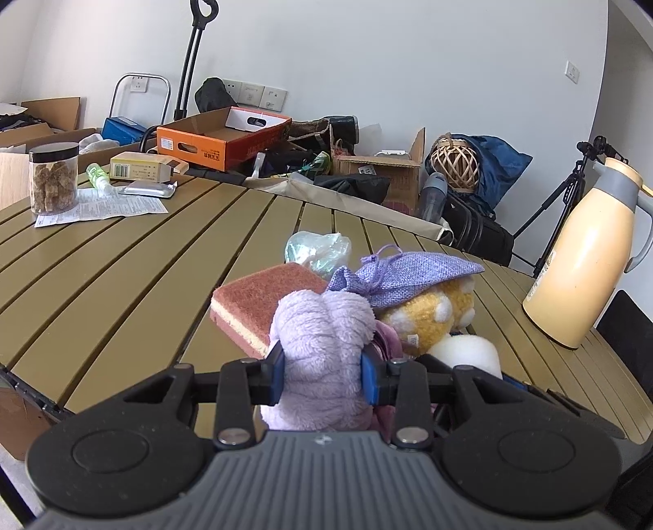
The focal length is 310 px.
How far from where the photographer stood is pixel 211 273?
304 millimetres

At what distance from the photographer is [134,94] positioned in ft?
3.06

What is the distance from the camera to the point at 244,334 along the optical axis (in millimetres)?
220

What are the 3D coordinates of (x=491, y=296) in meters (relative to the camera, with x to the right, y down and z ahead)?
(0.284, 0.040, 0.465)

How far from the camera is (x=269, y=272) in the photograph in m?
0.27

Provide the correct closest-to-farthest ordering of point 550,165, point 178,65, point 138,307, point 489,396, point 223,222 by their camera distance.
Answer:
point 489,396
point 138,307
point 223,222
point 178,65
point 550,165

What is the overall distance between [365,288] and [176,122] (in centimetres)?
73.0

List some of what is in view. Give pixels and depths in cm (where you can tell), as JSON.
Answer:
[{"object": "slatted table", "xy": [122, 265], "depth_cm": 26.5}, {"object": "purple drawstring pouch", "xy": [408, 273], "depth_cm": 22.2}, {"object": "cream thermos jug", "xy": [583, 261], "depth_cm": 33.9}, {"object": "paper sheet", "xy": [102, 208], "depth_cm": 35.4}, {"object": "fluffy lilac cloth", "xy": [322, 338], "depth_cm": 12.5}, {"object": "crumpled clear bag", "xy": [318, 251]}]

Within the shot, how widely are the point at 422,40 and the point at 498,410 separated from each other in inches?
49.81

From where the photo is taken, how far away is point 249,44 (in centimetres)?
88.3

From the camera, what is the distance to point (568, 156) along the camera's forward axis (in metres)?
1.03

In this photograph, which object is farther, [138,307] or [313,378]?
[138,307]

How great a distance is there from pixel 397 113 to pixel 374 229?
0.70 m

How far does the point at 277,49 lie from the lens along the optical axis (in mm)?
901

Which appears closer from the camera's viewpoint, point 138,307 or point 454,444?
point 454,444

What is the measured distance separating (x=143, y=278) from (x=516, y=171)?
1.15 m

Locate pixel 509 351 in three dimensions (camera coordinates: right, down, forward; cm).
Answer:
(23.4, 10.0, 32.5)

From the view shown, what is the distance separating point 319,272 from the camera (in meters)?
0.30
